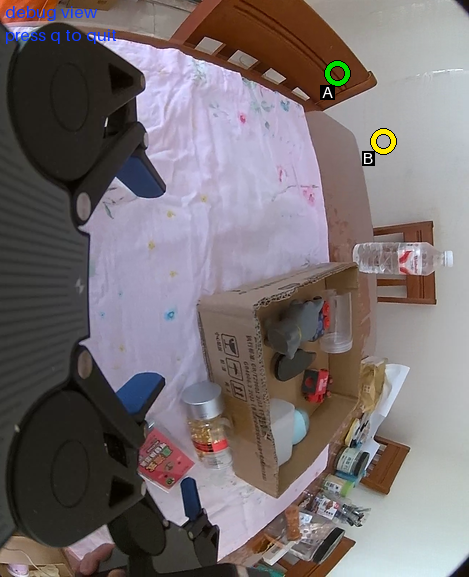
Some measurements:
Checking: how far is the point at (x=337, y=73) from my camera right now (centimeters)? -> 37.0 cm
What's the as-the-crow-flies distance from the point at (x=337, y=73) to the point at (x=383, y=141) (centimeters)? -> 85.4 cm
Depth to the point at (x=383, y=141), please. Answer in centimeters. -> 98.4 cm
